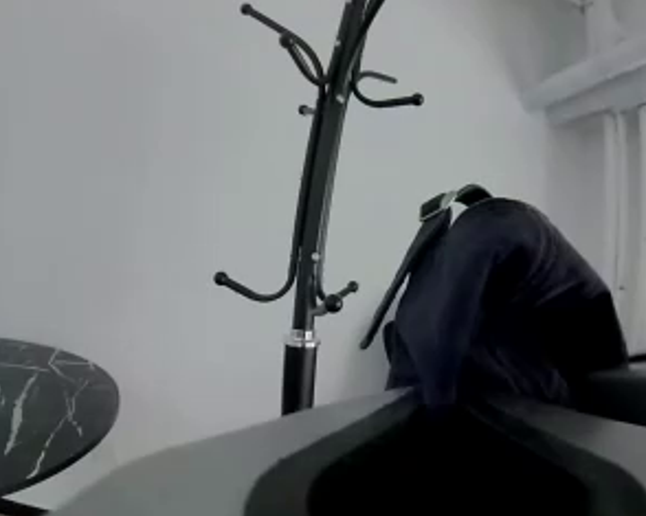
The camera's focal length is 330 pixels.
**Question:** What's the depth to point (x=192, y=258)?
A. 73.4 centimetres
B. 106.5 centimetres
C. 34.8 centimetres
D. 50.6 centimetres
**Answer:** B

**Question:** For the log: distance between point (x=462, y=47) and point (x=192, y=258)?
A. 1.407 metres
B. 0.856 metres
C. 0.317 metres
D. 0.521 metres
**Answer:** A

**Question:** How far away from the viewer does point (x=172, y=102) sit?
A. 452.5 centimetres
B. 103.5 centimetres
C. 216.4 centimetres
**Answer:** B

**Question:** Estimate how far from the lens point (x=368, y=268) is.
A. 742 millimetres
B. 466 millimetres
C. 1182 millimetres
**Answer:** C

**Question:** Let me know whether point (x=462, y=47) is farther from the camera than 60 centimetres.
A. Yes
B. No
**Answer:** A

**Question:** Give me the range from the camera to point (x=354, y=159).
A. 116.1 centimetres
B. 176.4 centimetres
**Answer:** A

